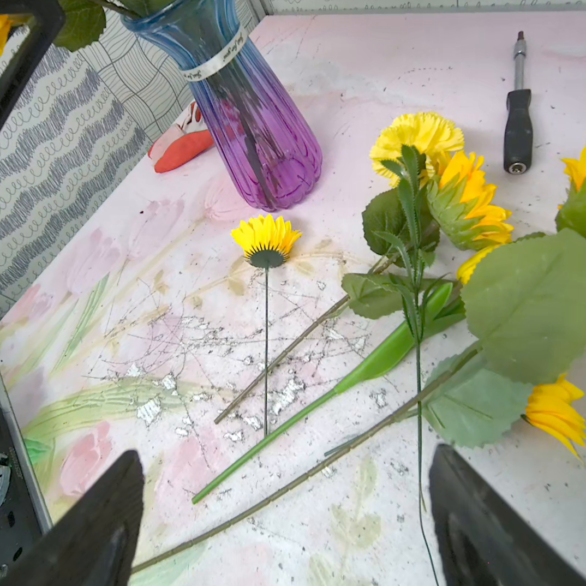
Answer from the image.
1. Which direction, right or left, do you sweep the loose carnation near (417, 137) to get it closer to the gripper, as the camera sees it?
Left.
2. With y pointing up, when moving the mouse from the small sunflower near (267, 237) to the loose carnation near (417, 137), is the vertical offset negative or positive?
Positive.
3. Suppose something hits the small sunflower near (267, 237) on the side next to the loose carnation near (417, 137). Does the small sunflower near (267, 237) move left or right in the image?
Left.
